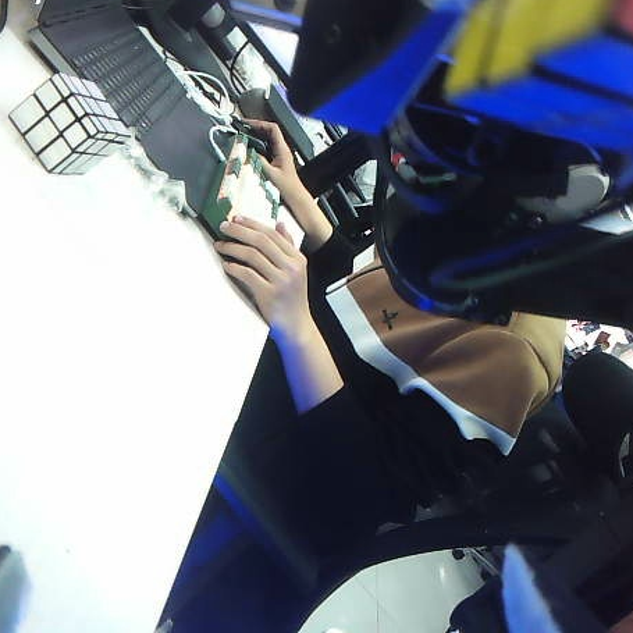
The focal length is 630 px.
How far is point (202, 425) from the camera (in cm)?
49.6
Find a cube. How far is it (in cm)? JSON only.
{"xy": [66, 121], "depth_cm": 50.6}
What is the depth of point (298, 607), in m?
0.75
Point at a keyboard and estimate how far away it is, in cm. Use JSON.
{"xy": [134, 77], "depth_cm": 78.4}
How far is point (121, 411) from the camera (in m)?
0.42
